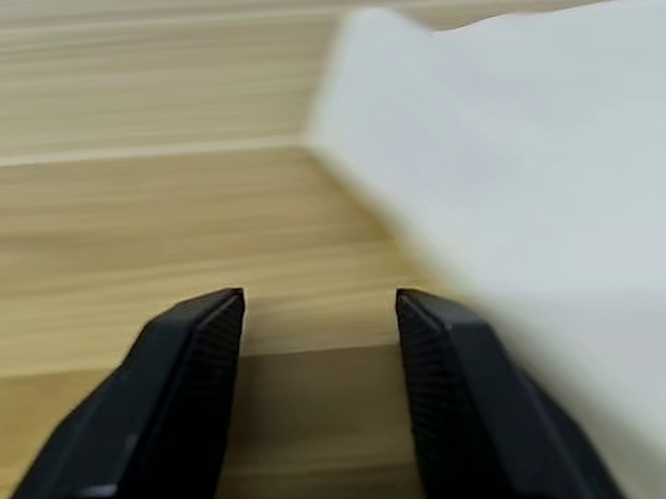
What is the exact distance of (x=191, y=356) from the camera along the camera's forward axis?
0.07 meters

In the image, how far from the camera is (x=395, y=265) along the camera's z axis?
0.368 feet

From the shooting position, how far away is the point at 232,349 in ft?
0.26

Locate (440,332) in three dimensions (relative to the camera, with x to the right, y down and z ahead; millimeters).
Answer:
(18, 14, 72)

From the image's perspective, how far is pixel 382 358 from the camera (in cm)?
9.8

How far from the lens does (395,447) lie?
0.285 ft

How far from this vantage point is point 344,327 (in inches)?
3.99

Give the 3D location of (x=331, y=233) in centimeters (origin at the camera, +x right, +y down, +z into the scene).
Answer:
(0.0, -0.4, 11.7)

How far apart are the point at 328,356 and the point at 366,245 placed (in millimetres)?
33

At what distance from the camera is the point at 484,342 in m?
0.07

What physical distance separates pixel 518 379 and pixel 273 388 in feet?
0.17

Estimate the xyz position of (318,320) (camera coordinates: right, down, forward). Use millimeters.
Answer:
(-3, 17, 102)

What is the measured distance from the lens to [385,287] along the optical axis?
0.354 ft

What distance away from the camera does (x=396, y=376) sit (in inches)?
3.78

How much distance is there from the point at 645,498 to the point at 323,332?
8.0 cm
